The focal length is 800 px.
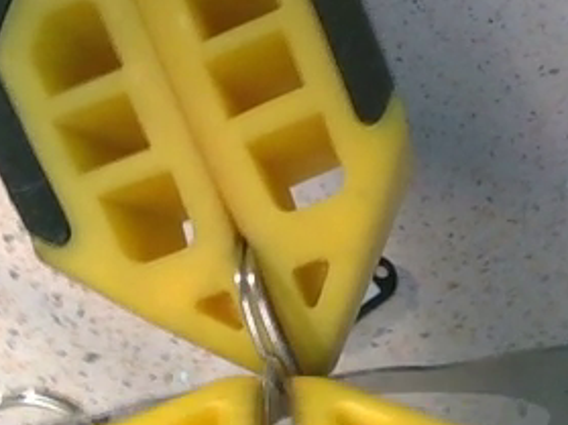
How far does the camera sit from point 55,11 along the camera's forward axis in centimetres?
9.6

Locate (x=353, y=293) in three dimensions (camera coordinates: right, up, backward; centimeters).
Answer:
(0.9, -1.0, -10.3)

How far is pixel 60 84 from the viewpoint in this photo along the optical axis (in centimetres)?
10.0

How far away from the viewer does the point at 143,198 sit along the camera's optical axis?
104 millimetres

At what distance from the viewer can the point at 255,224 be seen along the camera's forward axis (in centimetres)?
10.0

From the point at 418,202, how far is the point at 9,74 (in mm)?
273

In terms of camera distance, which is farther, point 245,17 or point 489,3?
point 489,3

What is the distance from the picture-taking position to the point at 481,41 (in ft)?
1.305

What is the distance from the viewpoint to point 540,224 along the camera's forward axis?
354mm

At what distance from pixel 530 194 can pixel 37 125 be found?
29.7 cm

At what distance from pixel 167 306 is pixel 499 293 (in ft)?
0.845

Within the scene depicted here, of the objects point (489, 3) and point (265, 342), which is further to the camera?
point (489, 3)

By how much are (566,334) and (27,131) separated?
0.925 ft

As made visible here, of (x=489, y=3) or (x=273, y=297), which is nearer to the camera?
(x=273, y=297)

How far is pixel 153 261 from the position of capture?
0.103m

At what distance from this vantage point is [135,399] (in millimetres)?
305

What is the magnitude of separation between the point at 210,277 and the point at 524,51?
0.334 meters

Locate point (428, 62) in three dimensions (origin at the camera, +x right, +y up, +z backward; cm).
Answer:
(7.1, 7.5, -38.9)

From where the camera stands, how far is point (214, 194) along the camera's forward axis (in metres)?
0.100

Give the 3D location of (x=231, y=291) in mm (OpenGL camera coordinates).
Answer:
(-7, -10, -102)

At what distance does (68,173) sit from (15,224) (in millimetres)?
247
